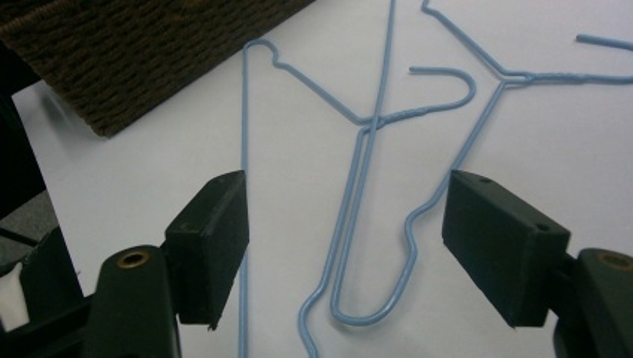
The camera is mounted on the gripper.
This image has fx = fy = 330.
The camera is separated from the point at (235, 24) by 0.374 m.
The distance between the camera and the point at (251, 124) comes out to 0.301 m.
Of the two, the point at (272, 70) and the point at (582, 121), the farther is the point at (272, 70).
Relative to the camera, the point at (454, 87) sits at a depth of 0.266 m.
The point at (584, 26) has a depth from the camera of 0.274 m.
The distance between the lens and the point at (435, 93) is 0.267 m.
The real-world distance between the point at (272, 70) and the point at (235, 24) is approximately 0.082 m.
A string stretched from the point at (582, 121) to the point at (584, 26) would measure 0.118 m.
